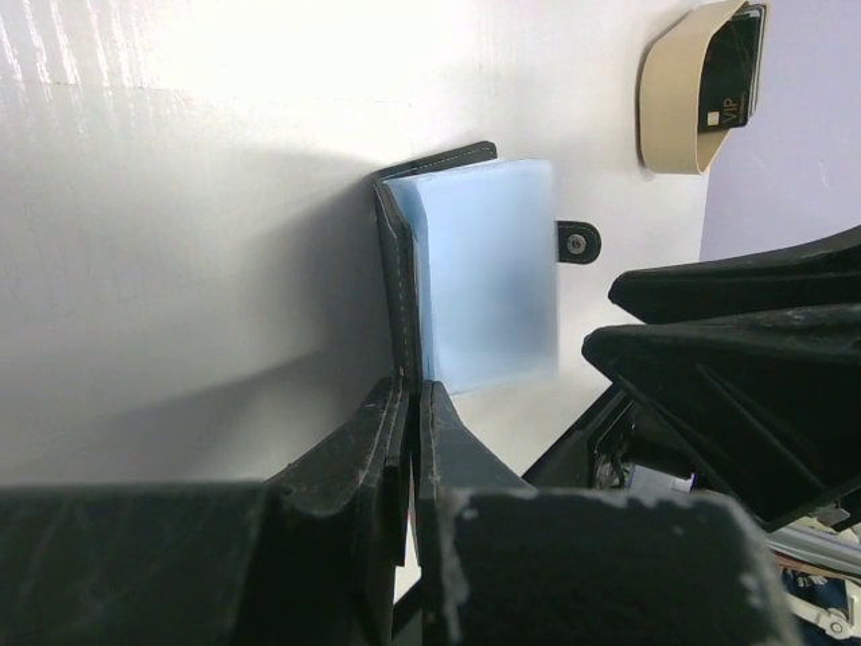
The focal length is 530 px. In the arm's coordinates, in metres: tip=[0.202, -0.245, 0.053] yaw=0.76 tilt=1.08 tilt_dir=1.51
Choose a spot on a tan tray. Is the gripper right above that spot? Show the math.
Tan tray: at (674, 147)
Spot straight below the gripper: (302, 348)
Gap right in the image: about 0.329 m
Gap up in the image: about 0.085 m
Image right, in the arm's axes = (cos(yaw), sin(yaw)) = (cos(0.76), sin(0.76)) = (0.725, 0.689)
Image up, in the arm's axes = (-sin(yaw), cos(yaw)) = (-0.689, 0.725)
Move = gap right * image right + gap up * image up = 0.329 * (0.725, 0.689) + 0.085 * (-0.689, 0.725) = (0.180, 0.288) m
Goal = tip + move = (0.202, -0.245) + (0.180, 0.288) = (0.382, 0.043) m
Distance to move = sqrt(0.180^2 + 0.288^2) = 0.340 m
Lined up (within 0.02 m)? 0.340 >= 0.02, so no
